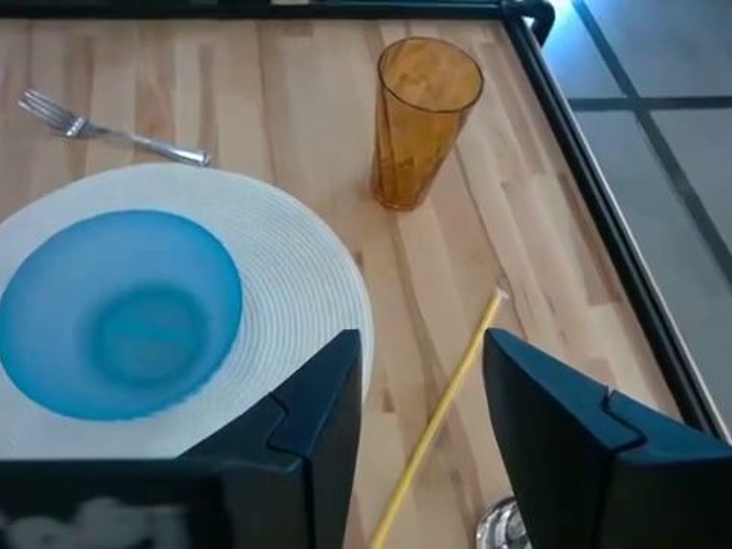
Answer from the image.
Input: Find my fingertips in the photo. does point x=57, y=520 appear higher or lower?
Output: lower
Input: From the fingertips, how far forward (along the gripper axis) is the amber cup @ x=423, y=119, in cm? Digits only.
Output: 32.7
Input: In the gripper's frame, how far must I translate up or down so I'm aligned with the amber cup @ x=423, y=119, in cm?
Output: 2.9 up
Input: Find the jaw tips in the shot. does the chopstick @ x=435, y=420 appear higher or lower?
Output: lower
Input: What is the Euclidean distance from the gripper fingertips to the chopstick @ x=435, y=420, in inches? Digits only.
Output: 13.6
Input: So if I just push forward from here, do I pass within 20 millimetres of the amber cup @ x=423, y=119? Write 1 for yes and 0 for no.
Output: 0
